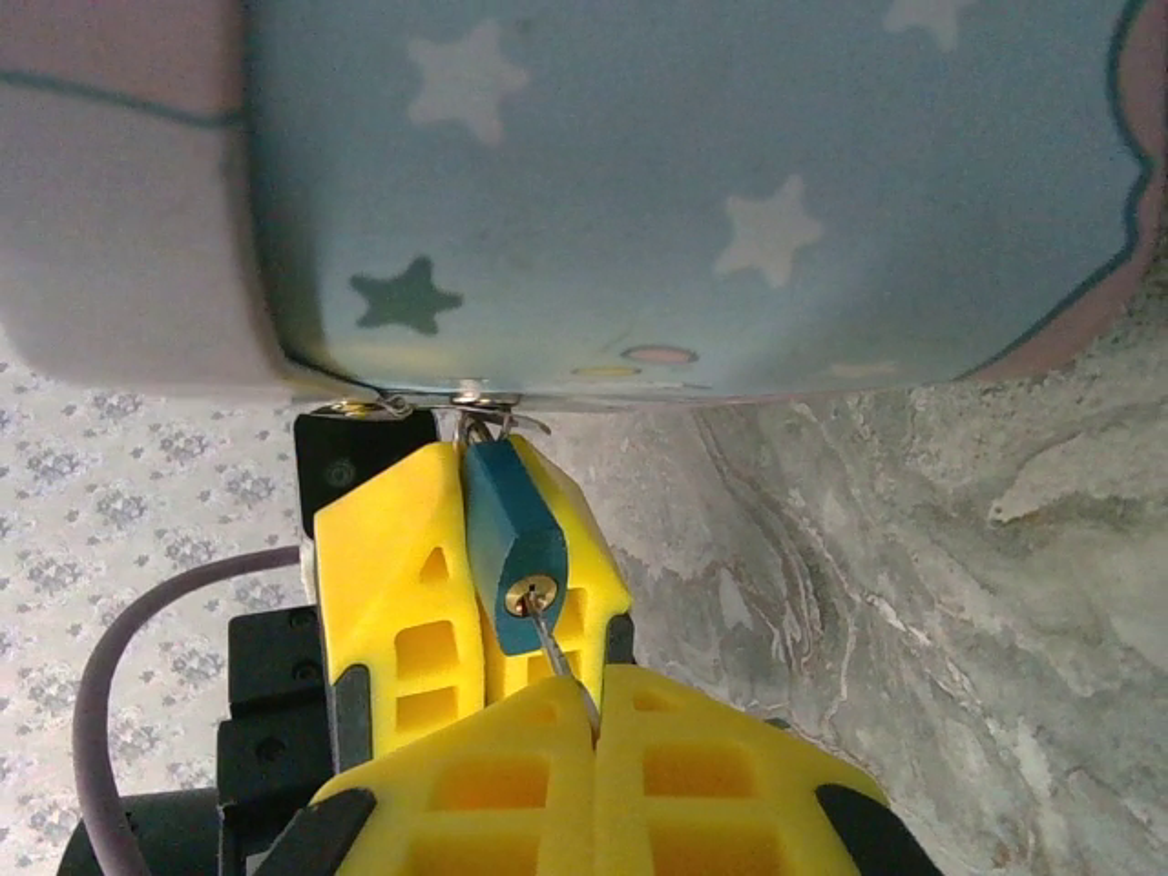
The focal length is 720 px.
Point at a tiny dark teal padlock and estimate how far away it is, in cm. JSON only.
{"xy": [517, 546], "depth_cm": 9.8}
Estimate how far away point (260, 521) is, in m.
0.760
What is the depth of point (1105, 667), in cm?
8.1
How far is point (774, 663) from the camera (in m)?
0.175
